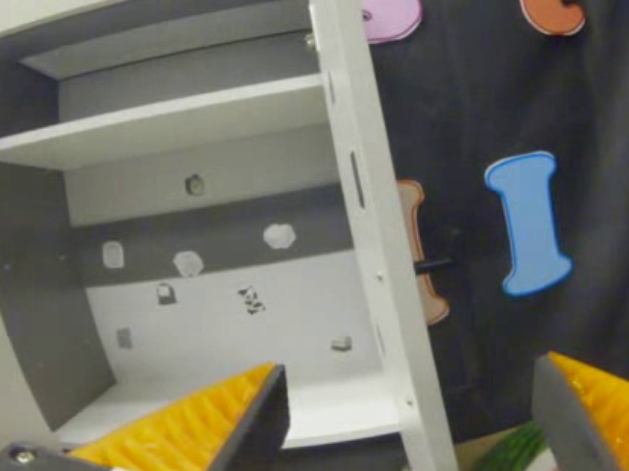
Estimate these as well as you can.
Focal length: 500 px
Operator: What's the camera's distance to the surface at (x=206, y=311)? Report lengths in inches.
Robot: 32.7 in
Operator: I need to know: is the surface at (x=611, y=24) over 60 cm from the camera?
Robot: Yep
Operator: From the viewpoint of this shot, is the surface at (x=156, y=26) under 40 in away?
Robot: Yep
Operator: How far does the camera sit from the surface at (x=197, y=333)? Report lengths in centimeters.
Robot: 83.3 cm
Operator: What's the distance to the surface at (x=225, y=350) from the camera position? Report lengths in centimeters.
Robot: 83.7 cm
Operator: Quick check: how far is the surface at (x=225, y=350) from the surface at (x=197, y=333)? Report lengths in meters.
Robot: 0.058 m
